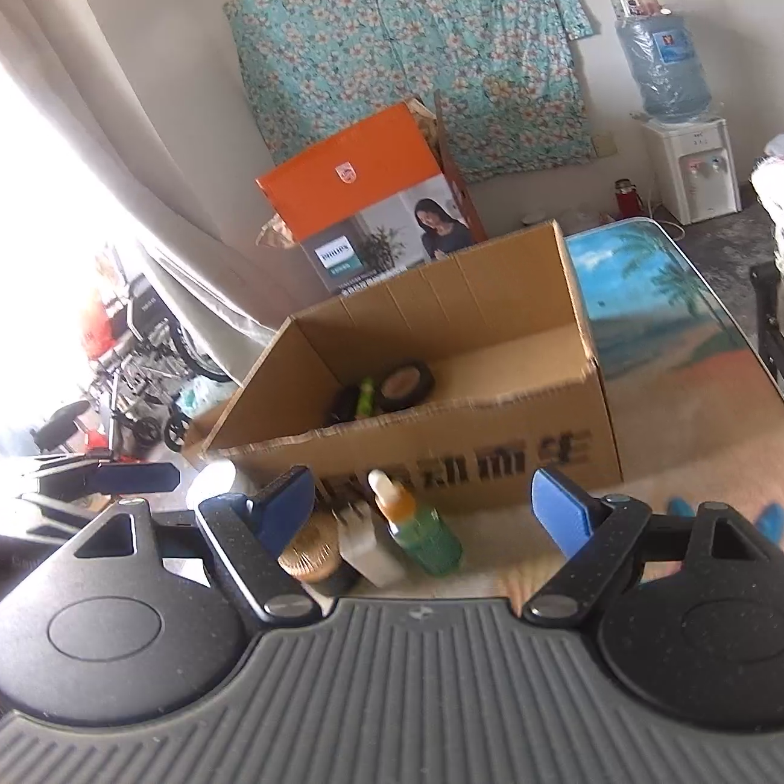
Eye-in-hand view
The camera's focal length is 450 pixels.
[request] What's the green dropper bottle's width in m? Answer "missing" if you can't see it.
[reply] 0.031m
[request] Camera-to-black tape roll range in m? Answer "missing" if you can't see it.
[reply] 0.477m
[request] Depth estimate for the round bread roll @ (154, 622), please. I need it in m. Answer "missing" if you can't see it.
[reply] missing
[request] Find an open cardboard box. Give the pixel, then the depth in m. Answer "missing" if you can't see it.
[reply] (476, 435), 0.265m
